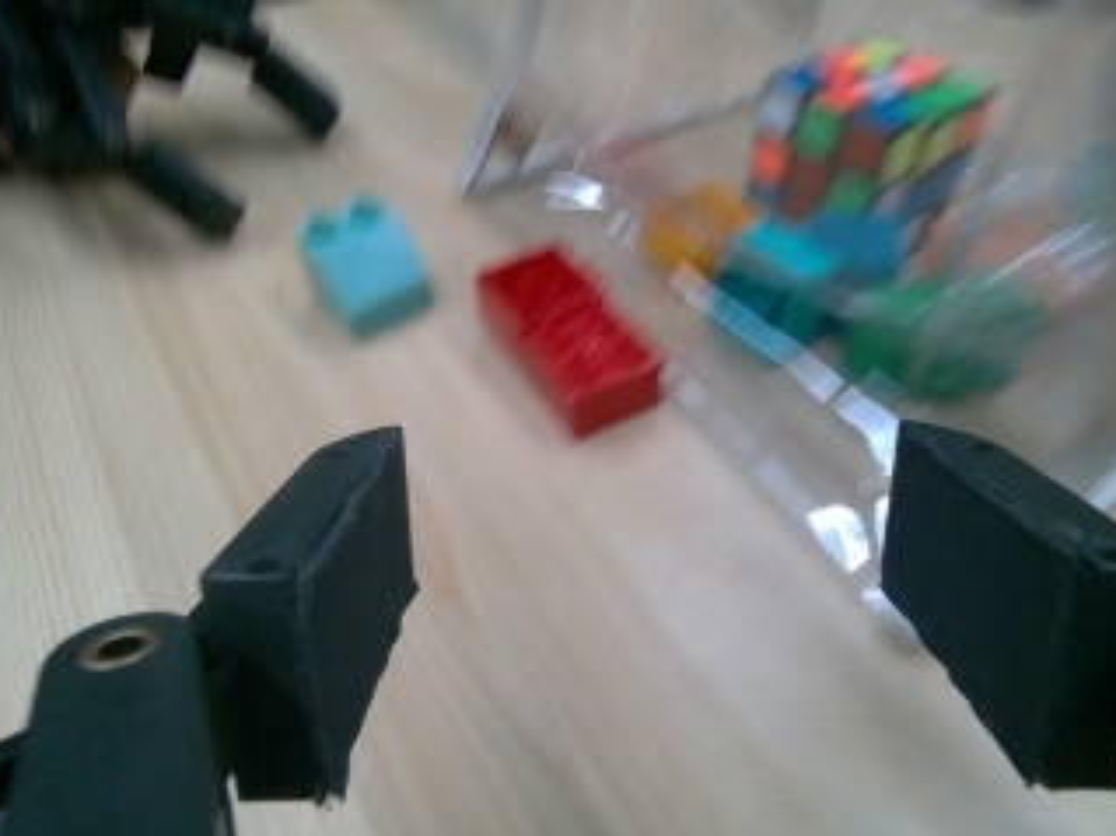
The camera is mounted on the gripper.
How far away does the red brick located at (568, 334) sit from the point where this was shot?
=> Looks like 22.7 cm.
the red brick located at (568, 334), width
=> 3.2 cm wide.
